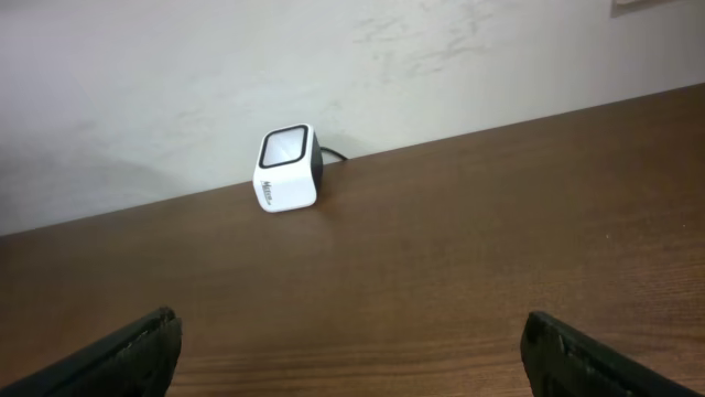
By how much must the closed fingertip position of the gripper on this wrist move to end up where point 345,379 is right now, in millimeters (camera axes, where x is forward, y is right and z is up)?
(176, -3, -104)

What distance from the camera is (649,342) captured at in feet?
0.770

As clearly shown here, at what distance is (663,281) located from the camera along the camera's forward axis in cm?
26.9

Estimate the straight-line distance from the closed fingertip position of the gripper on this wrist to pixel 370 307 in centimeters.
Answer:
24.2

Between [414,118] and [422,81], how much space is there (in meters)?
0.062

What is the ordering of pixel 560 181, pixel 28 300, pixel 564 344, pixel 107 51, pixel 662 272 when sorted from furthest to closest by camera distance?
pixel 107 51 → pixel 28 300 → pixel 560 181 → pixel 662 272 → pixel 564 344

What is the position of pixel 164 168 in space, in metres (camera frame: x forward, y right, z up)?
(0.674, -0.350, 0.055)

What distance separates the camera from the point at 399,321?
30.3cm

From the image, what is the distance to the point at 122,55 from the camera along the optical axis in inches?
22.63

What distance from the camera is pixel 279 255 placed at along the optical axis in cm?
43.7

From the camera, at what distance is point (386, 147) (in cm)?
62.4

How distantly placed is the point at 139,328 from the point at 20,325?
1.803ft

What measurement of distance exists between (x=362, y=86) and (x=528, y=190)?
0.983 feet

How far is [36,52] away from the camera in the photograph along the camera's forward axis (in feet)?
1.901

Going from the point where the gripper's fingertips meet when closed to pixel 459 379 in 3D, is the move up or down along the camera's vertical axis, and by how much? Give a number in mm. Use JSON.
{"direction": "down", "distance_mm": 92}

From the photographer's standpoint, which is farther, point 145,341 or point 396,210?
point 396,210

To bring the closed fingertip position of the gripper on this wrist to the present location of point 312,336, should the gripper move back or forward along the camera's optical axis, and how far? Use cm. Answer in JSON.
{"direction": "forward", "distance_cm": 22.0}

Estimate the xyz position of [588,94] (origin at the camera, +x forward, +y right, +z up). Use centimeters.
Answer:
(55.7, 37.7, 16.2)

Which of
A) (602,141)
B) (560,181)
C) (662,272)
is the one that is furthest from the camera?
(602,141)

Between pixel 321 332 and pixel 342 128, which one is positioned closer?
pixel 321 332

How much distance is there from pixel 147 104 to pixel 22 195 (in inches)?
14.61

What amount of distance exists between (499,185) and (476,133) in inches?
6.72

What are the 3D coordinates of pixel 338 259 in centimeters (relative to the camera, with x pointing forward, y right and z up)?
(40.0, -1.2, -6.9)

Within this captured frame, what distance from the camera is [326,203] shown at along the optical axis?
51.9 centimetres

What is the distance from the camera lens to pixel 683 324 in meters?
0.238

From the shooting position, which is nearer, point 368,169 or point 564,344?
point 564,344

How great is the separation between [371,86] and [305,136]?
13.6 cm
